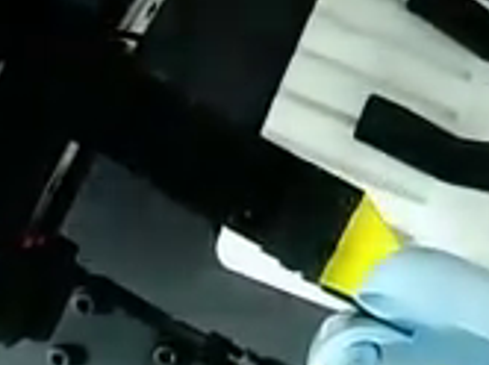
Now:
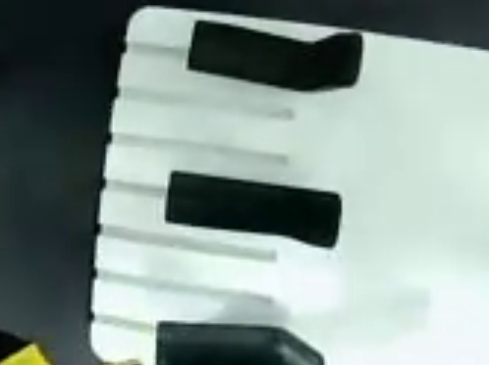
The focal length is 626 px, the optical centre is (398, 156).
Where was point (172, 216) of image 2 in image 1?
[361, 133]
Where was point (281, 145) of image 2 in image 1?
[453, 101]
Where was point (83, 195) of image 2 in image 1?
[245, 99]
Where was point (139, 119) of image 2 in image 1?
[330, 42]
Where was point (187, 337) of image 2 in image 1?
hidden
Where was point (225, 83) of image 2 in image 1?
[425, 33]
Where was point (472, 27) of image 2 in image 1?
out of view
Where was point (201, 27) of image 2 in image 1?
out of view
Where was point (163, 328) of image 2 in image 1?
hidden
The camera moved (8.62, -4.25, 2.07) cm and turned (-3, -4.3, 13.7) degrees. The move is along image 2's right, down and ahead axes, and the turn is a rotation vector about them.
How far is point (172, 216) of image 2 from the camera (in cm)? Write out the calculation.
In image 1: (361, 133)
Lens distortion: too large to triangulate
Estimated depth ≈ 22.8 cm
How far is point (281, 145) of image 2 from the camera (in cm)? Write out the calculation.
In image 1: (453, 101)
Lens distortion: small
With the camera's turn undone = (453, 101) rotated by (3, 4.3, -13.7) degrees = (482, 50)
Shift in x = 482 - 281 = 201 px
Pixels from centre = 482 - 398 = 84 px
Depth = (focal length * move right - pixels from centre * move ahead) / shift = (626 * 8.62 - 84 * 2.07) / 201 = (5396.12 - 173.88) / 201 = 5222.24 / 201 = 26.0 cm
